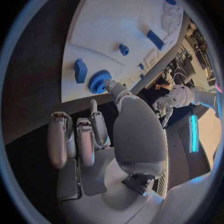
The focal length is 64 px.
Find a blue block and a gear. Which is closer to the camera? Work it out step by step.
Blue block: pixel (79, 70), depth ≈ 6.9 cm
Gear: pixel (99, 81), depth ≈ 13.2 cm
Depths: 6.9 < 13.2
Closer to the camera: blue block
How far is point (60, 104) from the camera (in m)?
0.133
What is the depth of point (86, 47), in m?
0.066
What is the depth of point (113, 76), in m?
0.170
